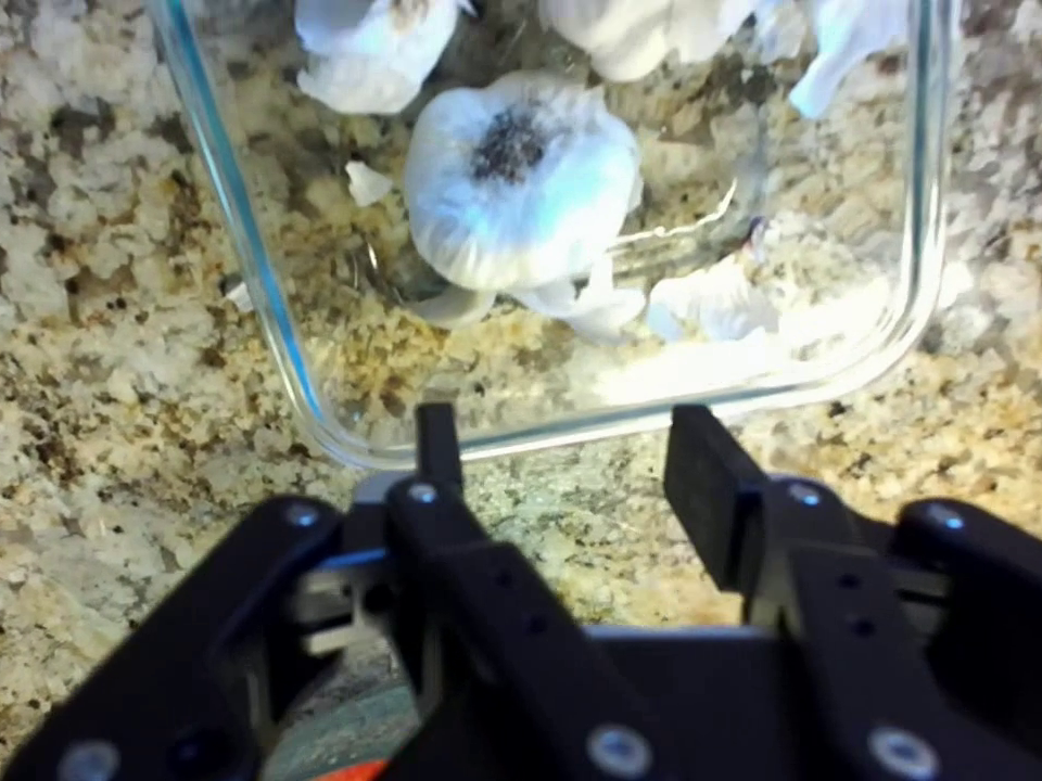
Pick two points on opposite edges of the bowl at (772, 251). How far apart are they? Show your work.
Actual span ≈ 22.2 cm
Opposite edges: (231, 234), (942, 234)
Span in pixels = 942 − 231 = 711 px
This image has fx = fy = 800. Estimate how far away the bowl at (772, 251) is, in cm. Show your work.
Distance = focal length × actual span / span in pixels = 800 × 22.2 / 711 = 25.0 cm
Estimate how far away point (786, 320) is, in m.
0.260
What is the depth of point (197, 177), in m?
0.252
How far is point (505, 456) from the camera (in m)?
0.291
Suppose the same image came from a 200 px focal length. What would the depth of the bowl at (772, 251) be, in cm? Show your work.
Distance = focal length × actual span / span in pixels = 200 × 22.2 / 711 = 6.2 cm
